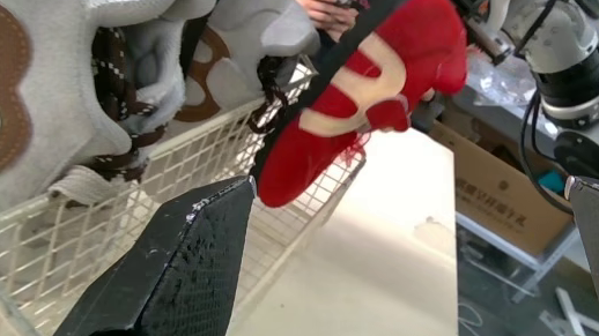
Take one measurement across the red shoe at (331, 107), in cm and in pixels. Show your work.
Real size ≈ 13.9 cm
Edge pixels: (255, 164), (457, 16)
Size in the image = √((457 - 255)² + (164 - 16)²) = 250 px
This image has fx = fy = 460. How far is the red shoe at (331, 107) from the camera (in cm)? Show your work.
Distance from the camera = focal length · real size / size in the image = 460 · 13.9 / 250 = 25.6 cm
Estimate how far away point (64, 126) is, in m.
0.14
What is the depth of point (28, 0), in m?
0.13
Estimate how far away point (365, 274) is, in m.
0.42
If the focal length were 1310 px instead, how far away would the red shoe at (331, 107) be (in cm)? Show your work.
Distance from the camera = focal length · real size / size in the image = 1310 · 13.9 / 250 = 72.8 cm
